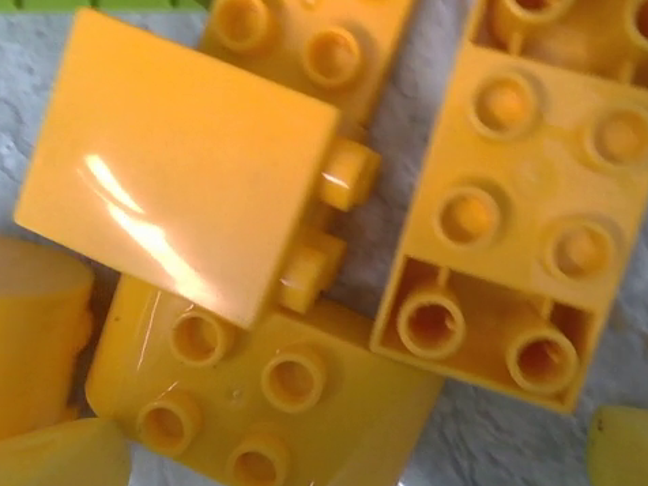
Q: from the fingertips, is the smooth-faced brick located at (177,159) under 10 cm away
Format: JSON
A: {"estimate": true}
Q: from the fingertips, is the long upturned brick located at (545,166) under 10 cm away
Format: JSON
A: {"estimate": true}
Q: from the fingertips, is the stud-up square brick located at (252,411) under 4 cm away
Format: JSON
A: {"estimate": true}
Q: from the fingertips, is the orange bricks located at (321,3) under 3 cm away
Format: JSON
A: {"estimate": false}
